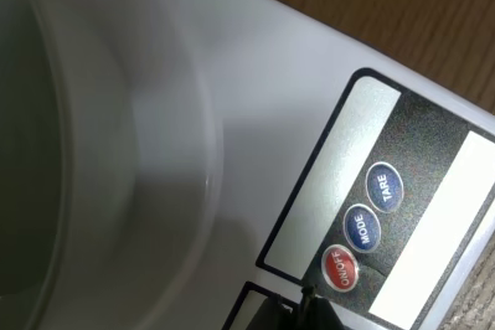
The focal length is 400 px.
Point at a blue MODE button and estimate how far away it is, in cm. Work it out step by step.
Position in the image: (361, 222)
Edges: (362, 205), (362, 251)
Span in pixels = 251 - 205 = 46 px
Actual span ≈ 1.4 cm
Distance from the camera = focal length × actual span / span in pixels = 400 × 1.4 / 46 = 12.2 cm
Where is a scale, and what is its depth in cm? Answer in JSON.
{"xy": [356, 169], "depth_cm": 12.1}
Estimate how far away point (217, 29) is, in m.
0.118
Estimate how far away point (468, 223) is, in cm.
12.5
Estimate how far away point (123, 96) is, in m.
0.107
